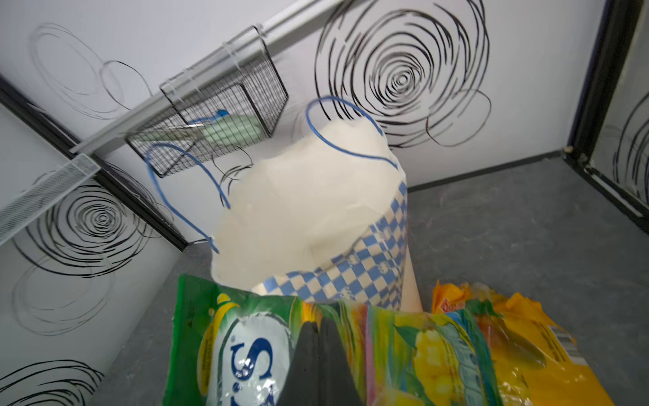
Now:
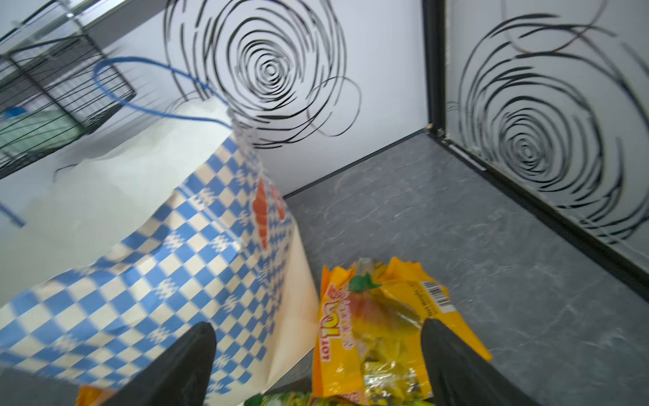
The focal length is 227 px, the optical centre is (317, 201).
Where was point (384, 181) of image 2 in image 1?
[500, 204]
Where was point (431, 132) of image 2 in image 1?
[569, 157]
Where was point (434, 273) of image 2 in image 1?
[555, 317]
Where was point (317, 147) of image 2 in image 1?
[427, 155]
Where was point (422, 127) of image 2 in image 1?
[558, 148]
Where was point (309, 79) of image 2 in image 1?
[438, 90]
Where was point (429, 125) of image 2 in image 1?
[568, 148]
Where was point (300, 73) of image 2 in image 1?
[430, 84]
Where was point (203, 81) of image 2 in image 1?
[338, 87]
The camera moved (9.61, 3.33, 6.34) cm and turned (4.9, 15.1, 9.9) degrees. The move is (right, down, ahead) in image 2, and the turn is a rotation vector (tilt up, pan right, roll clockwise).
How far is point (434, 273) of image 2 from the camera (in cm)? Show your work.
In image 1: (555, 317)
Lens distortion: small, but non-square pixels can throw off triangulation
Depth by eye ≈ 30.6 cm
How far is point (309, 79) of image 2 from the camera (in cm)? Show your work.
In image 1: (438, 90)
Lens distortion: small, but non-square pixels can throw off triangulation
Depth by eye ≈ 45.6 cm
